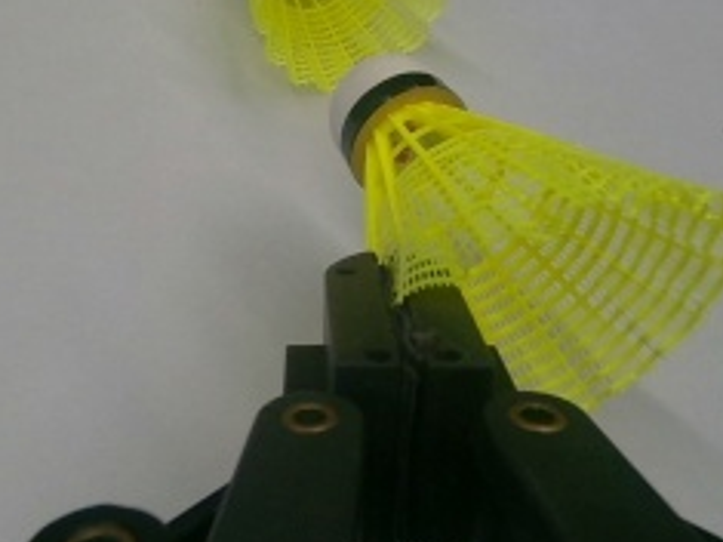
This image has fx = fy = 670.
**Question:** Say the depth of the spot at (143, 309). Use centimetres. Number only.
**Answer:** 15.5

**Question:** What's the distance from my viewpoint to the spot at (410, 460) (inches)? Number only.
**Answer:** 3.1

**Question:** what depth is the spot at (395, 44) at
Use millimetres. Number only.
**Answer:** 223

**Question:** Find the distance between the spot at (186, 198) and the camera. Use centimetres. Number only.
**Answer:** 17.8

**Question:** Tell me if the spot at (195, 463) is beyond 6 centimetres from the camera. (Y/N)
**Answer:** Y.

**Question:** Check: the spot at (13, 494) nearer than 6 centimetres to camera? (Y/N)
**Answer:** N.

